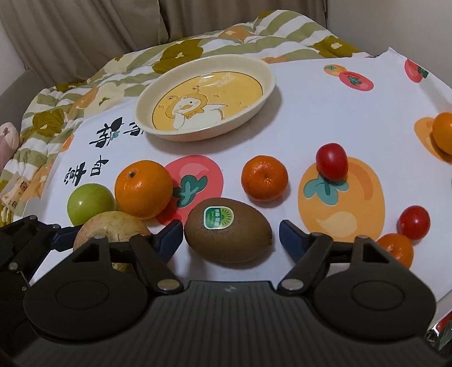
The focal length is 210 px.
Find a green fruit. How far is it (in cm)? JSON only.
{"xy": [90, 203], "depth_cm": 16.9}
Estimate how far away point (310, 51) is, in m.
0.658
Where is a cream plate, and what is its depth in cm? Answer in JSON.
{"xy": [271, 82], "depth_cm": 24.0}
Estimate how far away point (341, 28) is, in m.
0.920
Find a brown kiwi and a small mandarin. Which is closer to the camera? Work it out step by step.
Brown kiwi: at (228, 230), depth ≈ 12.2 cm
Small mandarin: at (264, 177), depth ≈ 16.5 cm
Compare the depths: 12.2 < 16.5
Closer to the camera: brown kiwi
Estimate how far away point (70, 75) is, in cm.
109.4
